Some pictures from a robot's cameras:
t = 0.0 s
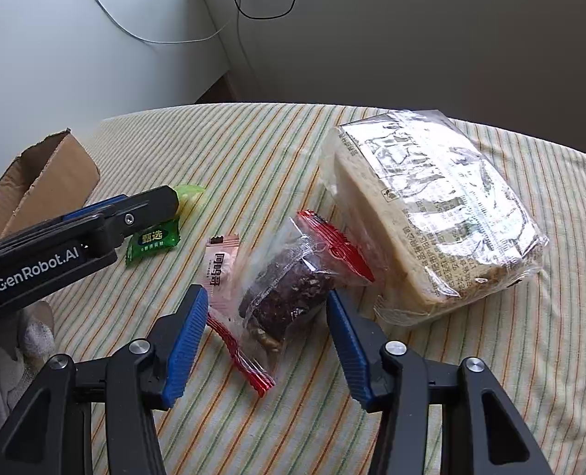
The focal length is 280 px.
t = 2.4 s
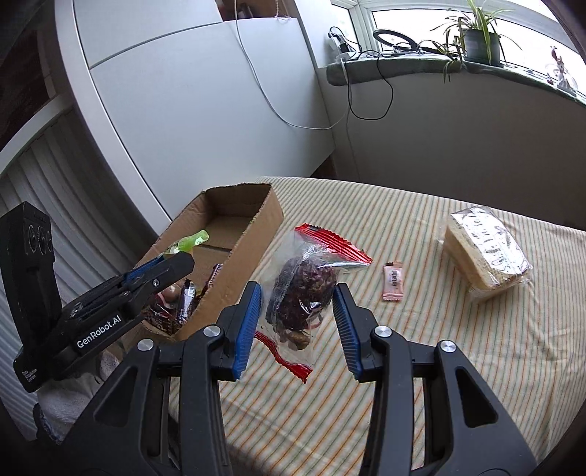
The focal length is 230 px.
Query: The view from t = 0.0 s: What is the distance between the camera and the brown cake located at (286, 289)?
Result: 11.6 centimetres, roughly.
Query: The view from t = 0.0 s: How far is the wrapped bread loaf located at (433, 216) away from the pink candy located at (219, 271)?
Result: Straight line: 11.2 centimetres.
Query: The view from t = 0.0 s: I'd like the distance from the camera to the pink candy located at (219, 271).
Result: 15.3 centimetres, roughly.
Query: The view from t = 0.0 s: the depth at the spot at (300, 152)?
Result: The spot at (300, 152) sits about 19.9 centimetres away.
